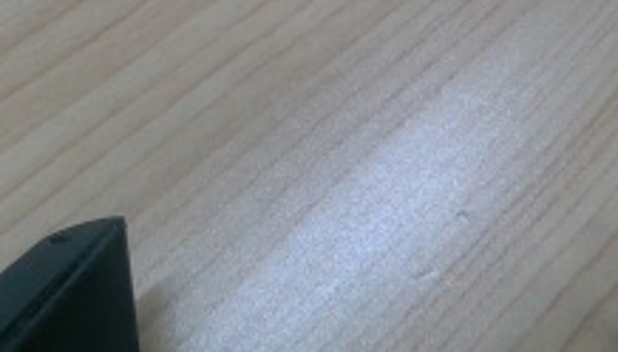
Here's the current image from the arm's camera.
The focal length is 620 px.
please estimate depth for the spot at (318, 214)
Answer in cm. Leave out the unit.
11.1

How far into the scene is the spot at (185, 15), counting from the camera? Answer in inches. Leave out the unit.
5.4

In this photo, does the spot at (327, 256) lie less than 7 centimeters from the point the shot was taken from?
No

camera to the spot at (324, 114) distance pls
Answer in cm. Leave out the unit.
12.3

